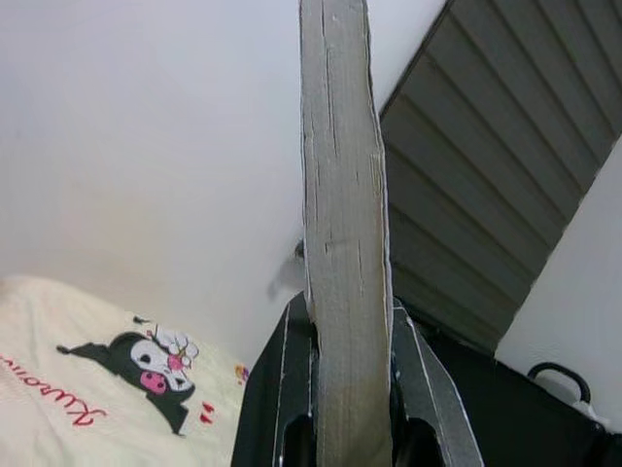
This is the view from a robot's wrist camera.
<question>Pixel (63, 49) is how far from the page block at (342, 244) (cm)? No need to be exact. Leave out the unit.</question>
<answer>94</answer>
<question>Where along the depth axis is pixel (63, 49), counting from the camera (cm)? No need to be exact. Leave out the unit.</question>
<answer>79</answer>
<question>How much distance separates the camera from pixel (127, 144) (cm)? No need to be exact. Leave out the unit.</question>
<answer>83</answer>
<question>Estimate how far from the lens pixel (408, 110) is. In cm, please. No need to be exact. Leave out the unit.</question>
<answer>103</answer>
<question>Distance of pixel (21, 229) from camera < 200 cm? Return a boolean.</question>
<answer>true</answer>
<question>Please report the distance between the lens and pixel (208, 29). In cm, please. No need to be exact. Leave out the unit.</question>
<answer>84</answer>
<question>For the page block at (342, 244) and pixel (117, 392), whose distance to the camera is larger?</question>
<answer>pixel (117, 392)</answer>
